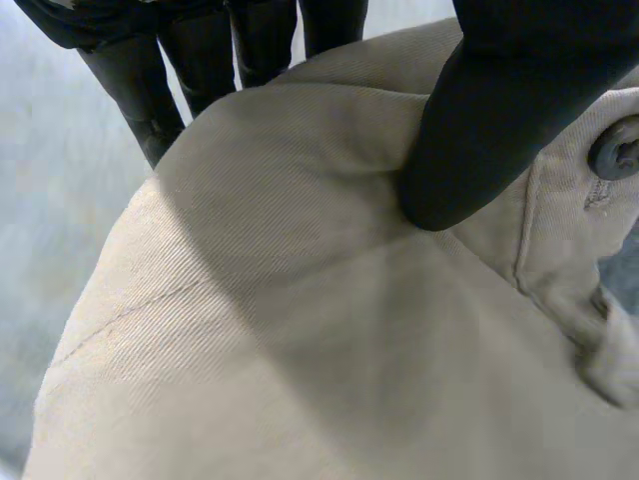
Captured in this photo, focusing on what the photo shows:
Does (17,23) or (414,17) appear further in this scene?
(414,17)

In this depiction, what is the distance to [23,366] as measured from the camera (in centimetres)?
45.1

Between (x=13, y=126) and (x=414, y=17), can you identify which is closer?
(x=13, y=126)

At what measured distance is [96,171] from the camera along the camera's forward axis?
0.483m

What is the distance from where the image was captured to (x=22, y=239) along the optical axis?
46.1cm

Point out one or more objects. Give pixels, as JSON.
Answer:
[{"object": "dark button", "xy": [615, 150]}, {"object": "tan cloth", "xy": [300, 300]}]

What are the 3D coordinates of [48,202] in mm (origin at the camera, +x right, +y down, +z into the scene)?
(-328, -49, 469)

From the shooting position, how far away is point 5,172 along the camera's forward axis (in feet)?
1.516

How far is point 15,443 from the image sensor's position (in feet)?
1.455

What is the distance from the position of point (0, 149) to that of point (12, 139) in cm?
1.8

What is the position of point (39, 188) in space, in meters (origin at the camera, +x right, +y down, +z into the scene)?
(-0.339, -0.066, 0.468)

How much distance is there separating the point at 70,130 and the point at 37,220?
11.7cm

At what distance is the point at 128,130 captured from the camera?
19.45 inches

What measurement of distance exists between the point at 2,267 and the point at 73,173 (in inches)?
5.31

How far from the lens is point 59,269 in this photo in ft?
1.529

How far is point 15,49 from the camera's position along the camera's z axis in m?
0.474

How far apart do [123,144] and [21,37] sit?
6.82 inches
